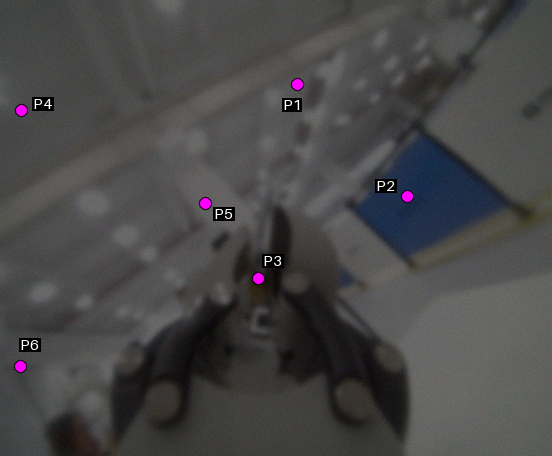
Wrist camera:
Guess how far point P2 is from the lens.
2.70 meters
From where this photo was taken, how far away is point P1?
4.69 meters
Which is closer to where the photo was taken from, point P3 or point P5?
point P3
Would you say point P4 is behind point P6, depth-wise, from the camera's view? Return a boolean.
false
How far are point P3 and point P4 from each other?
3.86 meters
